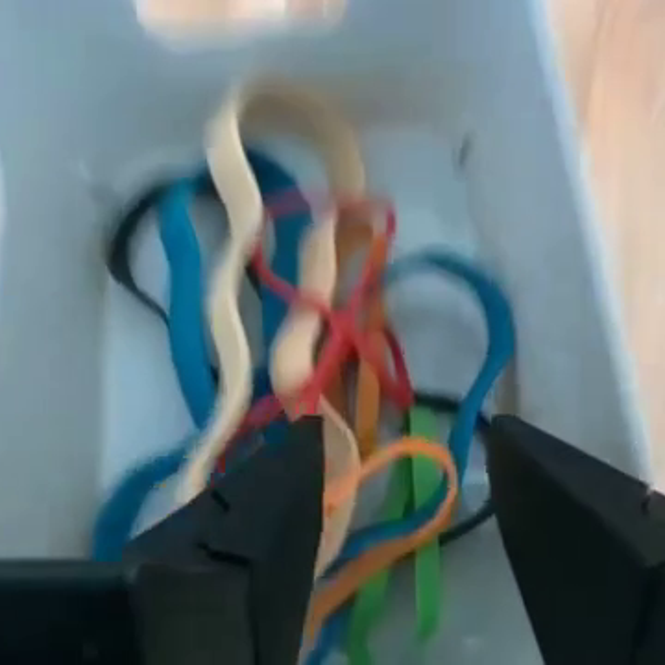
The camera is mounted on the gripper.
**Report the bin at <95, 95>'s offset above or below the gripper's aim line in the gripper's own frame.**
Up: 6.1 centimetres

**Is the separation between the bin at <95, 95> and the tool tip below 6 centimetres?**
No

